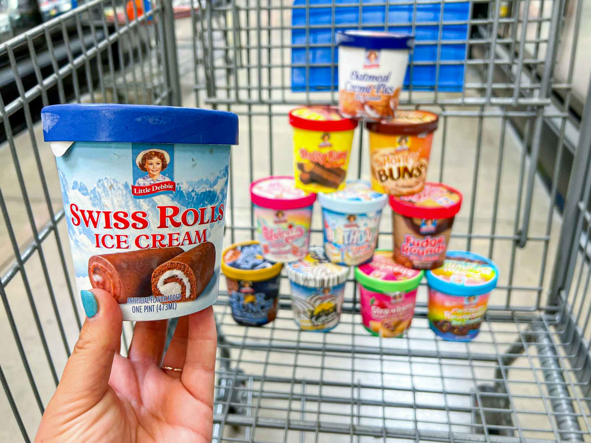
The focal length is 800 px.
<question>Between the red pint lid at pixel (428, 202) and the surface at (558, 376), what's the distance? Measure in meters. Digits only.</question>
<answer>0.292</answer>
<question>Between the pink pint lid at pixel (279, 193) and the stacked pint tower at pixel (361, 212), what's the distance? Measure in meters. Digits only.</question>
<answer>0.123</answer>
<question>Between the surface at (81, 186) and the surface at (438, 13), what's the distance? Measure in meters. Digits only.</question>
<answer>0.622</answer>
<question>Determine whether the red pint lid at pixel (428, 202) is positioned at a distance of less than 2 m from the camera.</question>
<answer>yep</answer>
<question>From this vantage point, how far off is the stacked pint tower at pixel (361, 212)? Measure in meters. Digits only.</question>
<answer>1.105</answer>
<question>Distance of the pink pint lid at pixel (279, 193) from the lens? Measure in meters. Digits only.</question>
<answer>1.141</answer>
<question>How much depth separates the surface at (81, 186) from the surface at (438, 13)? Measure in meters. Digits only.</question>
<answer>0.393</answer>
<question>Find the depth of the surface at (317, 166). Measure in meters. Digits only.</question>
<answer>1.123</answer>
